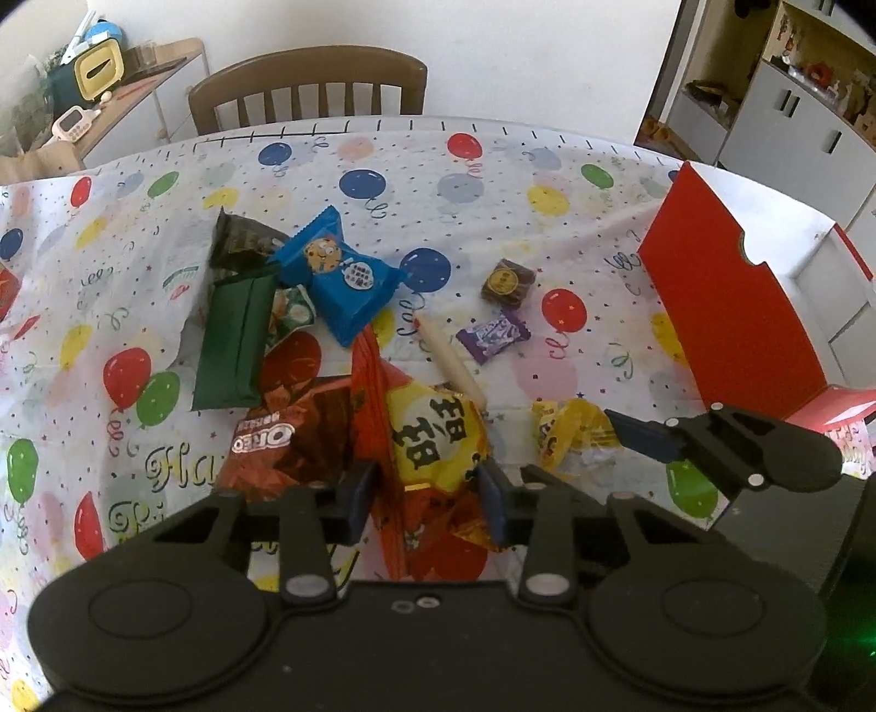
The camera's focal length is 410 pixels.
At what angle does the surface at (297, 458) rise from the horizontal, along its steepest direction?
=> 36°.
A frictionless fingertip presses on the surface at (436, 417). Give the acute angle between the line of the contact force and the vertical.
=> 13°.
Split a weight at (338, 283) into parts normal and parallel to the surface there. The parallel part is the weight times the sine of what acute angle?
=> 32°.
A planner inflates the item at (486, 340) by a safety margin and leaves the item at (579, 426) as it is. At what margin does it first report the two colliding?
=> 5 cm.
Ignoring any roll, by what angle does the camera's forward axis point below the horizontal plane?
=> 57°.
